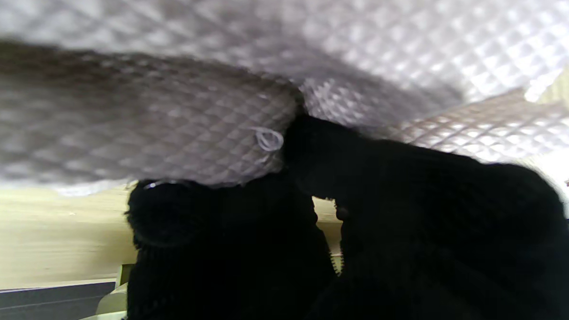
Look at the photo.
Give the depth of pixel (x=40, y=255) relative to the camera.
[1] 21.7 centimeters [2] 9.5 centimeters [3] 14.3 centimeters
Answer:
1
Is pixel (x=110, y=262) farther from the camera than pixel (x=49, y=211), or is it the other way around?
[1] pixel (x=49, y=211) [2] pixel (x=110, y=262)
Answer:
2
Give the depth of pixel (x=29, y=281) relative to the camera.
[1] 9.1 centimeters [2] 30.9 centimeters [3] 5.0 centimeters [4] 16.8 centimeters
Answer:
2
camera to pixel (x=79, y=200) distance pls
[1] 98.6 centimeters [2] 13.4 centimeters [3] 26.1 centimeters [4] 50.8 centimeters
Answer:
2
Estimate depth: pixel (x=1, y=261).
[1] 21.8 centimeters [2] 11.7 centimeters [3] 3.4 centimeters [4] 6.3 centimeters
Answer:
1
